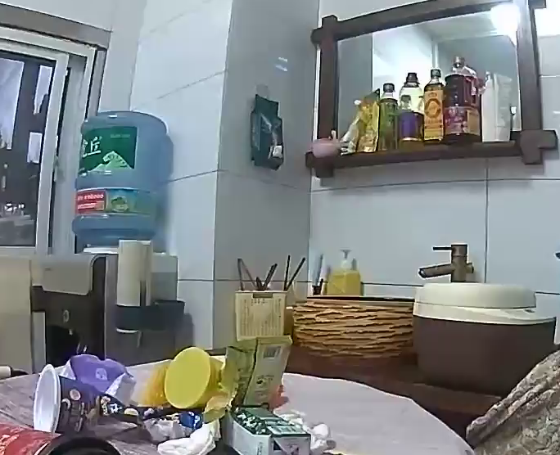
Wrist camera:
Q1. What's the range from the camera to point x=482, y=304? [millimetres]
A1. 809 mm

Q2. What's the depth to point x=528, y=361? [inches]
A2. 30.6 in

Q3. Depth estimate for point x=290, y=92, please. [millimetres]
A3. 1609 mm

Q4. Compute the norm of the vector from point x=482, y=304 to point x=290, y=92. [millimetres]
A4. 1030 mm

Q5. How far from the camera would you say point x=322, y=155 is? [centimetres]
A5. 154.4 cm

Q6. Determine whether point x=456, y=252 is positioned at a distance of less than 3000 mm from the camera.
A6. yes

